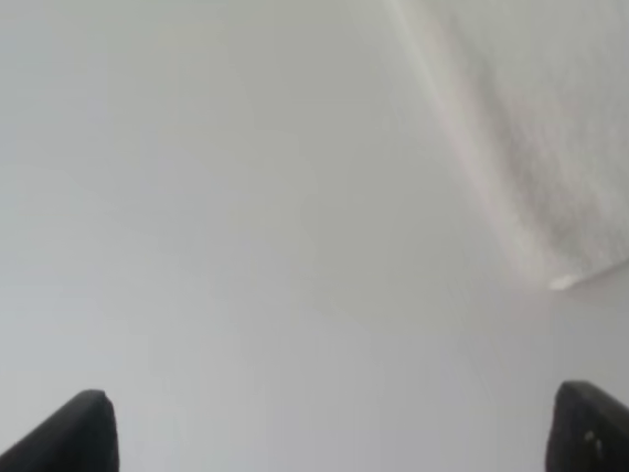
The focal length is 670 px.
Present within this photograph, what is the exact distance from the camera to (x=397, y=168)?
13.01 inches

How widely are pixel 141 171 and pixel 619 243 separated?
0.234 meters

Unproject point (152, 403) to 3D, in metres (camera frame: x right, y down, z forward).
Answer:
(-0.081, 0.084, 0.334)

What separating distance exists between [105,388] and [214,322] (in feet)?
0.213

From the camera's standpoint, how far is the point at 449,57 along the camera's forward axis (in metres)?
0.331

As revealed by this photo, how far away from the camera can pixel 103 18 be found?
351 mm

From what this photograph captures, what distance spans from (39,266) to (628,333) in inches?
11.40

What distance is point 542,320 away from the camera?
31.9cm

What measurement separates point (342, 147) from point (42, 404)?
200 millimetres

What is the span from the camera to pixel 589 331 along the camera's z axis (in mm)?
316

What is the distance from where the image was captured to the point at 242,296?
1.093 feet

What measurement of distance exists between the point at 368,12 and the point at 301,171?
0.085m

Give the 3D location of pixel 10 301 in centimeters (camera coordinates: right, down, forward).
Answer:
(-15.7, 3.4, 34.6)

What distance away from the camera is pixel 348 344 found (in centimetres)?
32.6

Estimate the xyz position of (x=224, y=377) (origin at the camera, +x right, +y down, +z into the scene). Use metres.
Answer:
(-0.045, 0.070, 0.331)

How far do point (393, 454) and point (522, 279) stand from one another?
0.338ft

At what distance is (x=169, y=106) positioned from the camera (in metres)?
0.344

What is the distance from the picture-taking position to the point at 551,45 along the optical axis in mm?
326
